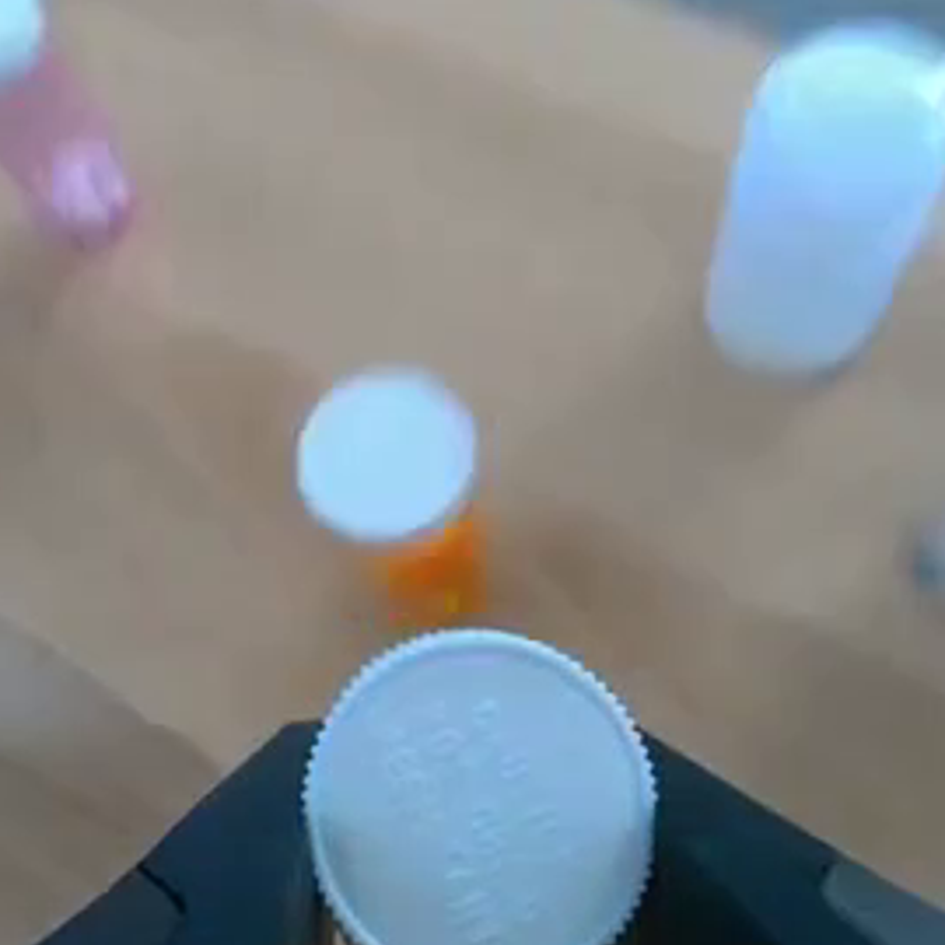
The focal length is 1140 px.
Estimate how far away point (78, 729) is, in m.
0.385
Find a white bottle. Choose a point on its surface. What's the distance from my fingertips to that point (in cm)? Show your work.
Where the fingertips would meet: at (464, 768), depth: about 10.9 cm
White bottle: at (866, 99), depth: about 17.3 cm
Ahead = object depth - fingertip depth = 17.3 - 10.9 = 6.4 cm
Right of the fingertips: about 6.8 cm
Down from the fingertips: about -9.1 cm
Distance = sqrt(ahead^2 + right^2 + down^2) = sqrt(6.4^2 + 6.8^2 + (-9.1)^2) = 13.0 cm
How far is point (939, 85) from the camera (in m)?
0.170
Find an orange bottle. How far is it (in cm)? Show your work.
Pixel: (390, 446)
Edge pixels: (307, 505), (471, 494)
Size in pixels = sqrt((471 - 307)^2 + (505 - 494)^2) = 164 px
Physical size: about 2.4 cm
Distance = focal length * physical size / size in pixels = 1140 * 2.4 / 164 = 16.7 cm
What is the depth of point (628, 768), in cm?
8.3
